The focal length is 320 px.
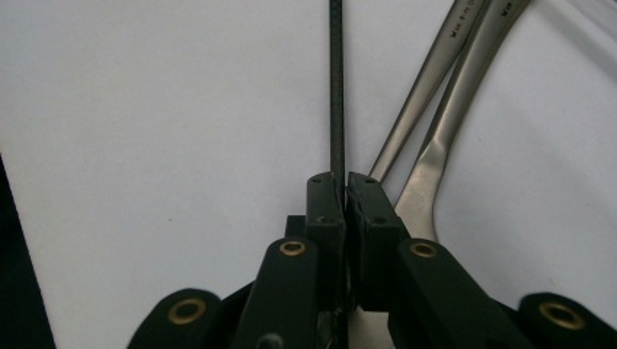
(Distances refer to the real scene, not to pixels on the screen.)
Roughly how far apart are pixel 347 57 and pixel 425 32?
36 millimetres

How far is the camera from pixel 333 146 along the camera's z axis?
122mm

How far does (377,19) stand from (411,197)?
83mm

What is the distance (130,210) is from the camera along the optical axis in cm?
12.1

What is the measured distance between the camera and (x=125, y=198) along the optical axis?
12.2 cm

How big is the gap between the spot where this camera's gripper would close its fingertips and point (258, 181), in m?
0.029

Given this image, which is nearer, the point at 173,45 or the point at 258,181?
the point at 258,181

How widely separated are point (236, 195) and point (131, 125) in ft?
0.187

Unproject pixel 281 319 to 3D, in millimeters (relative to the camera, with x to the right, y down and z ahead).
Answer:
(-4, 23, 50)

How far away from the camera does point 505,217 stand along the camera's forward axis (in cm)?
10.9

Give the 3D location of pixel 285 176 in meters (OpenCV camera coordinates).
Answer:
(-0.008, 0.001, 0.120)

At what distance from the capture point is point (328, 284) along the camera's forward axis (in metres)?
0.075

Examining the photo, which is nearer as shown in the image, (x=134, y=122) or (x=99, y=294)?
(x=99, y=294)

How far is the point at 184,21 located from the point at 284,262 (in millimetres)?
136

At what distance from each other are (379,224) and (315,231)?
1.5 centimetres

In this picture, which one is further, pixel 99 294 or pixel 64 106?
pixel 64 106

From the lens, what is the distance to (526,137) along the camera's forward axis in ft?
0.387

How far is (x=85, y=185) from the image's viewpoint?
12.5cm

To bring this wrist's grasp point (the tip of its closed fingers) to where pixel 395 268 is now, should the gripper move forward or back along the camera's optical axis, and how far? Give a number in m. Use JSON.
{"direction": "back", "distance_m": 0.043}

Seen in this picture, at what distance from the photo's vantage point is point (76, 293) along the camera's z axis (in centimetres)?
11.2

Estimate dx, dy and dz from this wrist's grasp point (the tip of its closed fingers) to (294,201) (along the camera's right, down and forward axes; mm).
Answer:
(-14, 3, 4)

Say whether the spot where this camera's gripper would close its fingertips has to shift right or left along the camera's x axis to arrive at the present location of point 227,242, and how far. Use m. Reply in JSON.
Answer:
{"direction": "left", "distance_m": 0.038}

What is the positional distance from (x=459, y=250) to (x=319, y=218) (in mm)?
59

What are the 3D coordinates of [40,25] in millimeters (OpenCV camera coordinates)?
(-133, -74, 156)

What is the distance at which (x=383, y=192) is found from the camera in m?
0.087
